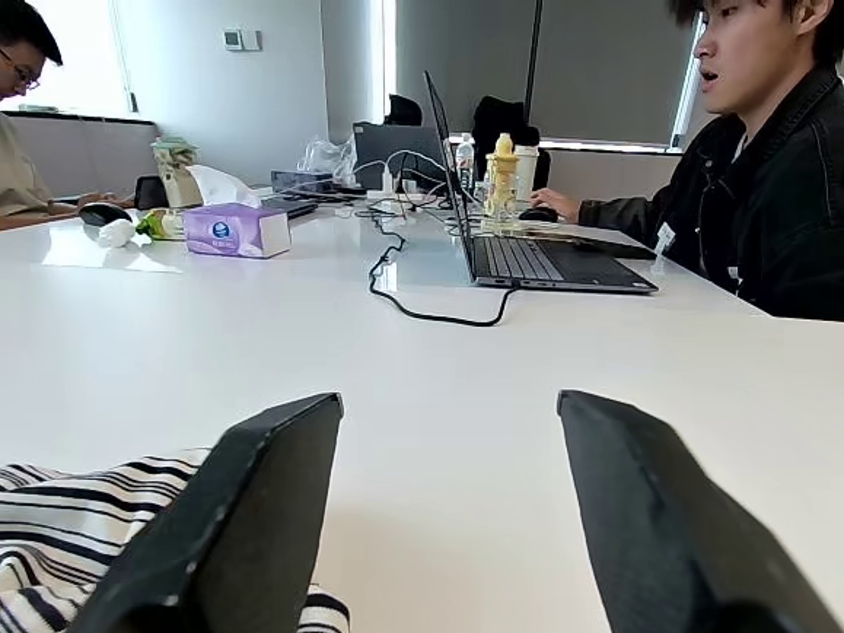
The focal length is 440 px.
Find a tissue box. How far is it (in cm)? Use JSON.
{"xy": [219, 229], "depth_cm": 67.5}
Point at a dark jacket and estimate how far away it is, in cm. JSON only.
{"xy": [828, 234], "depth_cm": 58.6}
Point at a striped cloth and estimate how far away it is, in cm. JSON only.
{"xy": [60, 525], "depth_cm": 15.7}
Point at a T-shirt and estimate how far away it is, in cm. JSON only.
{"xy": [18, 190], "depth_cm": 114.7}
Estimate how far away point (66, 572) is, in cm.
14.9
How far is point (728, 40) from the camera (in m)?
0.663
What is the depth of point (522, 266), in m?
0.707
